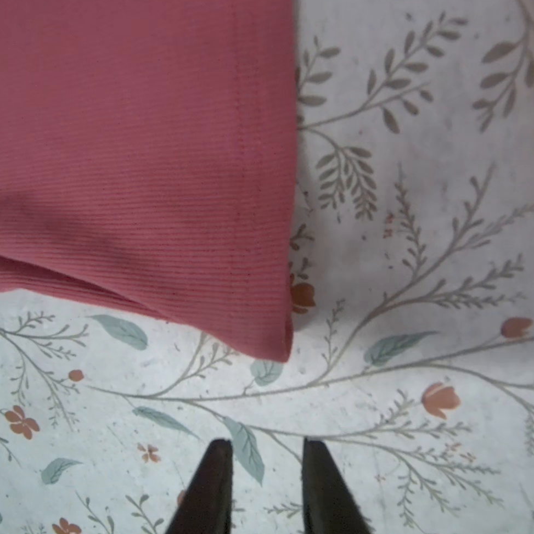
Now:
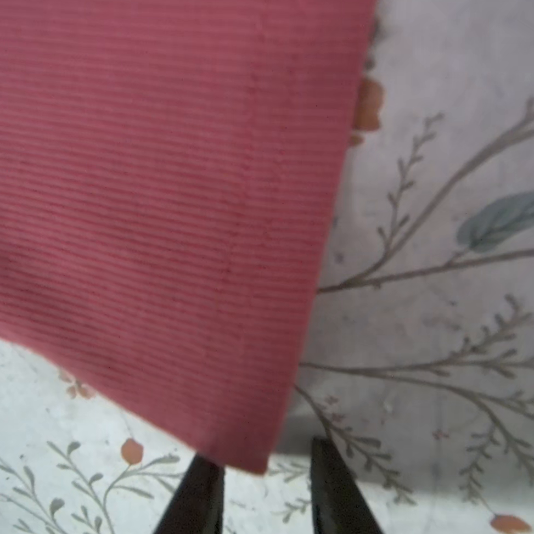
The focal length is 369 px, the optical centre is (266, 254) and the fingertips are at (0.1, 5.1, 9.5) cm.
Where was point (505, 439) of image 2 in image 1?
[418, 479]
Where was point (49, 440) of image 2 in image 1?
[127, 494]
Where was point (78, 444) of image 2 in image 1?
[147, 496]
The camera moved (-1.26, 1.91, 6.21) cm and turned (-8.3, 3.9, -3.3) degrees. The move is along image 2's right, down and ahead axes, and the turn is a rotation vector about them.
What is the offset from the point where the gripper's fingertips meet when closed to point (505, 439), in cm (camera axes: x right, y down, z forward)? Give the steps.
In image 1: (418, 479)
Lens distortion: small
With the camera's turn undone = (418, 479) rotated by (8.3, -3.9, 3.3) degrees = (369, 414)
Shift in x = 369 - 505 = -136 px
Pixels from centre = 369 - 266 = 103 px
Depth = (focal length * move right - pixels from centre * move ahead) / shift = (369 * (-1.26) - 103 * 6.21) / (-136) = (-464.94 - 639.63) / (-136) = -1104.57 / (-136) = 8.1 cm
Right of the camera ~ 5.2 cm
Down from the camera ~ 3.8 cm
Offset = (right, down, depth) - fingertips = (5.2, 3.8, 8.1) - (0.1, 5.1, 9.5) = (5.1, -1.3, -1.4) cm
Between the fingers? no
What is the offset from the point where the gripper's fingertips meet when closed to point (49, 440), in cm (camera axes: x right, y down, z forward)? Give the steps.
In image 1: (127, 494)
Lens distortion: small
With the camera's turn undone = (127, 494) rotated by (8.3, -3.9, 3.3) degrees = (98, 421)
Shift in x = 98 - 49 = 49 px
Pixels from centre = 98 - 266 = -168 px
Depth = (focal length * move right - pixels from centre * move ahead) / shift = (369 * (-1.26) - (-168) * 6.21) / 49 = (-464.94 - (-1043.28)) / 49 = 578.34 / 49 = 11.8 cm
Right of the camera ~ -7.0 cm
Down from the camera ~ 5.5 cm
Offset = (right, down, depth) - fingertips = (-7.0, 5.5, 11.8) - (0.1, 5.1, 9.5) = (-7.1, 0.4, 2.3) cm
Between the fingers? no
